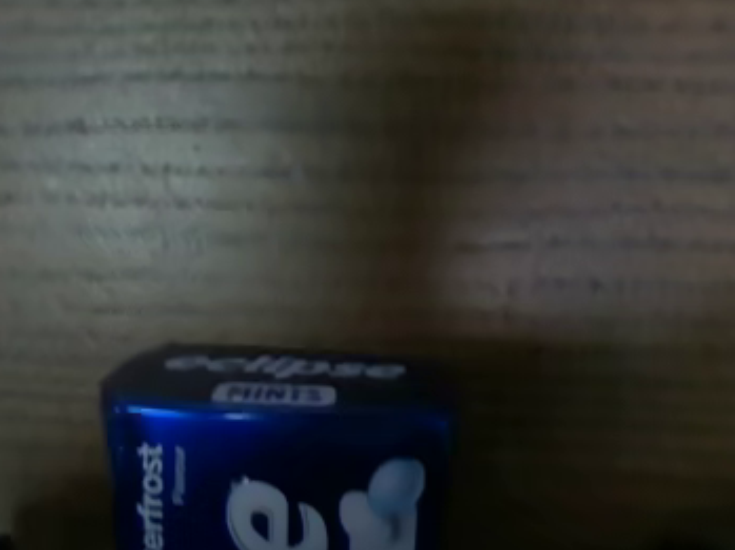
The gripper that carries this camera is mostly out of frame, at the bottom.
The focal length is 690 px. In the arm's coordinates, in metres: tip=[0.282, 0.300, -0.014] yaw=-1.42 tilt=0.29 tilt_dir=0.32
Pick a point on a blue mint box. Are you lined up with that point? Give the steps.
Blue mint box: at (281, 500)
Where the gripper would land: (341, 538)
Gap right in the picture ≈ -0.006 m
Gap up in the picture ≈ 0.017 m
Picture right, in the arm's axes = (cos(yaw), sin(yaw)) = (cos(-1.42), sin(-1.42)) = (0.150, -0.989)
Picture up, in the arm's axes = (-sin(yaw), cos(yaw)) = (0.989, 0.150)
Move = gap right · picture right + gap up · picture up = -0.006 · (0.150, -0.989) + 0.017 · (0.989, 0.150) = (0.016, 0.008) m
Goal = tip + move = (0.282, 0.300) + (0.016, 0.008) = (0.298, 0.308) m
Distance to move = √(0.016² + 0.008²) = 0.018 m
Lined up (within 0.02 m)? 0.018 < 0.02, so yes
